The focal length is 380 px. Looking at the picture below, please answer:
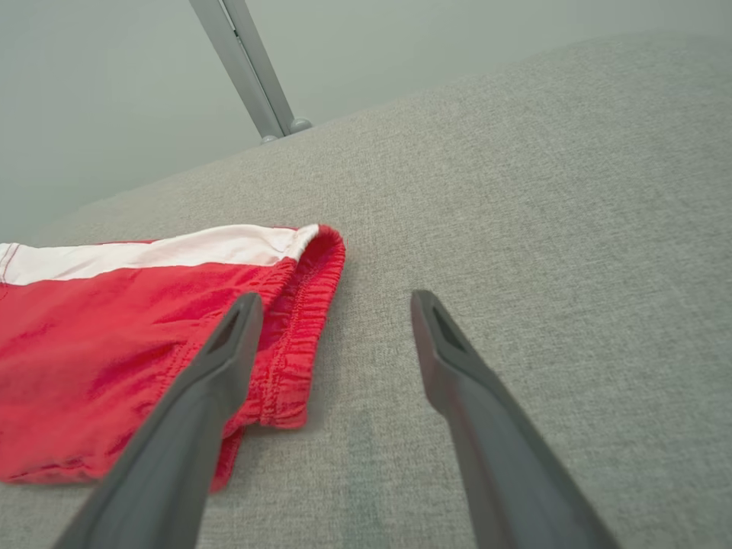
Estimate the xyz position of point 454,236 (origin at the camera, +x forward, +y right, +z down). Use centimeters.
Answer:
(19.1, 4.4, -1.9)

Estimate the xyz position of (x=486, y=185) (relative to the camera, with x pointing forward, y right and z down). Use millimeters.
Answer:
(211, 65, -48)

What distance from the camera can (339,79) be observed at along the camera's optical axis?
0.60 metres

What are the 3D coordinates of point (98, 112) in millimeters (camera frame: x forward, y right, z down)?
(567, -444, -272)

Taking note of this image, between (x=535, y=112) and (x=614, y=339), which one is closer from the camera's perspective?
(x=614, y=339)

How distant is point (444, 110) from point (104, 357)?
272 mm

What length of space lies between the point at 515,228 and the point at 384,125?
15.3 cm

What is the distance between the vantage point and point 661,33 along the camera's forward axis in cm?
29.6

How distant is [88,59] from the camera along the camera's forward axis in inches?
20.10

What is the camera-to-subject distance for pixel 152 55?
1.713 ft

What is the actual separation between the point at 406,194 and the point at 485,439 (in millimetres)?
172

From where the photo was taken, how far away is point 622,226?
173mm

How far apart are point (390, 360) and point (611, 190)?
0.438 feet

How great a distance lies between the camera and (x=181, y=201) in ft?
0.99

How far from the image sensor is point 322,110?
631 mm

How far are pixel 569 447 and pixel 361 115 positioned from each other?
0.28 metres

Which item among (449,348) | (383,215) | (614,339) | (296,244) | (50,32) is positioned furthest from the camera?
(50,32)

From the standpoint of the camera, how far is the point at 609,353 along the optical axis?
14.0 centimetres

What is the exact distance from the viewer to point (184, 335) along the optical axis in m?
0.17

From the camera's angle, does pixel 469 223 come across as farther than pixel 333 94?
No

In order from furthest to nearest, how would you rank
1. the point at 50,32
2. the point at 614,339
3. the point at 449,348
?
the point at 50,32 > the point at 614,339 > the point at 449,348

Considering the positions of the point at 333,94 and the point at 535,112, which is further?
the point at 333,94

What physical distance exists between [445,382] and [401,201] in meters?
0.15
